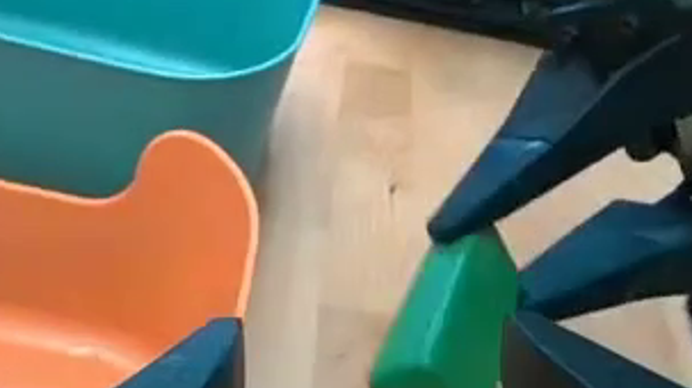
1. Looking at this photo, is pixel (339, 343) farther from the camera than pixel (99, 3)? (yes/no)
no
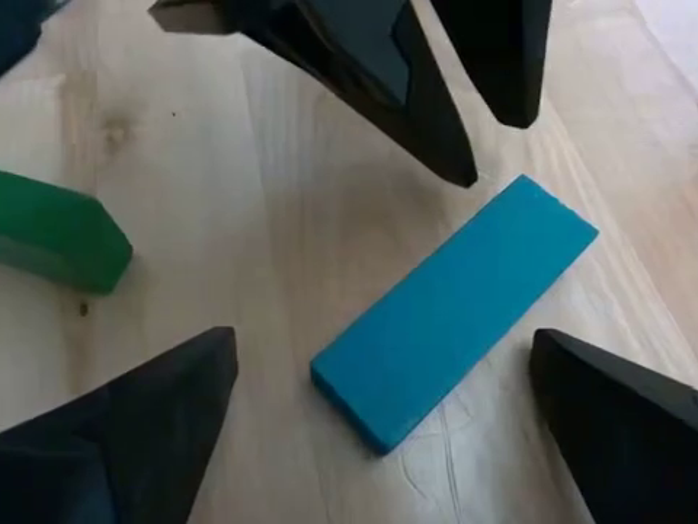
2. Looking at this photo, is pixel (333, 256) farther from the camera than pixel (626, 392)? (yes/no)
yes
